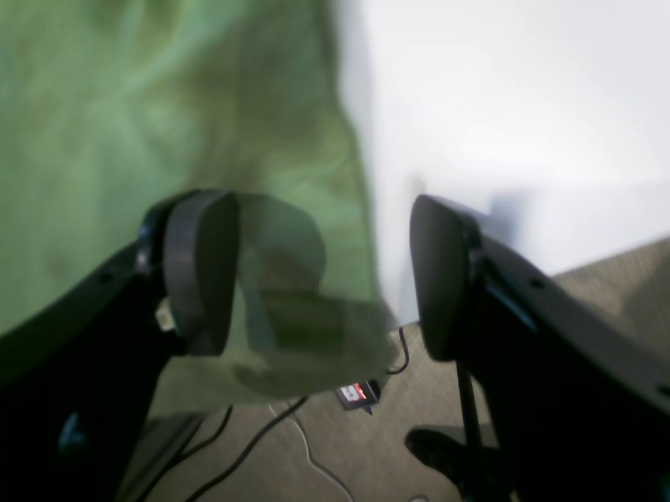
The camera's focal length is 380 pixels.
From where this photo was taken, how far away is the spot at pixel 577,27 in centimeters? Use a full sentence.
From the lens, the spot at pixel 577,27 is about 9.5 centimeters away.
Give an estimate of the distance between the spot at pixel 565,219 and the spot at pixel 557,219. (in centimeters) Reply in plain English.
Straight-line distance, the spot at pixel 565,219 to the spot at pixel 557,219: 0.2 centimeters.
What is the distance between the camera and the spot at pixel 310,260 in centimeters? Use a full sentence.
Seen from the camera, the spot at pixel 310,260 lies at a depth of 11.9 centimeters.
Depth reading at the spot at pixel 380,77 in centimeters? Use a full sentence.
The distance from the camera to the spot at pixel 380,77 is 11.0 centimeters.
